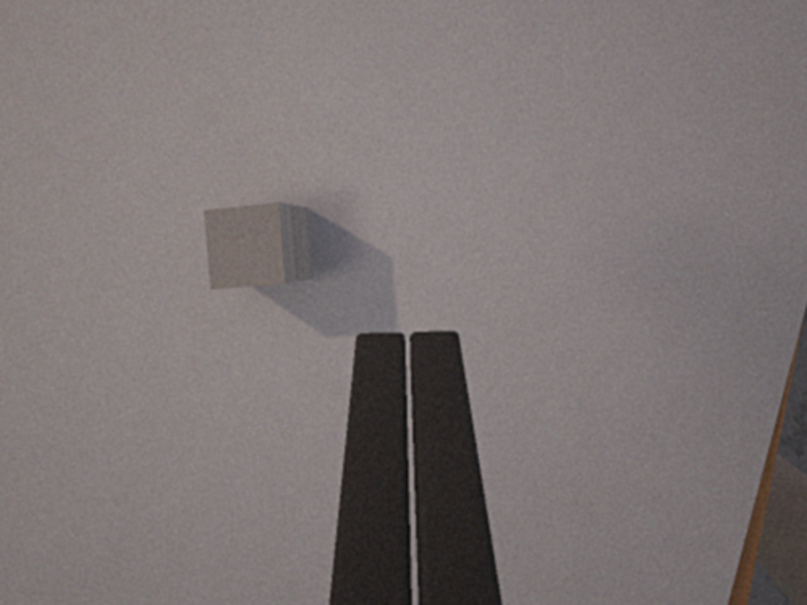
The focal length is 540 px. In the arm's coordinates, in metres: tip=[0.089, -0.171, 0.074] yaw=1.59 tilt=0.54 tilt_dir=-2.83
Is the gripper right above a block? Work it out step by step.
Block: at (257, 245)
Spot straight below the gripper: (449, 303)
Gap right in the image ≈ -0.057 m
Gap up in the image ≈ 0.021 m
Image right, in the arm's axes = (cos(yaw), sin(yaw)) = (cos(1.59), sin(1.59)) = (-0.019, 1.000)
Image up, in the arm's axes = (-sin(yaw), cos(yaw)) = (-1.000, -0.019)
Move = gap right × image right + gap up × image up = -0.057 × (-0.019, 1.000) + 0.021 × (-1.000, -0.019) = (-0.020, -0.057) m
Target = tip + move = (0.089, -0.171) + (-0.020, -0.057) = (0.069, -0.228) m
Length of the move = √((-0.020)² + (-0.057)²) = 0.060 m
Lined up (within 0.02 m)? 0.060 ≥ 0.02, so no
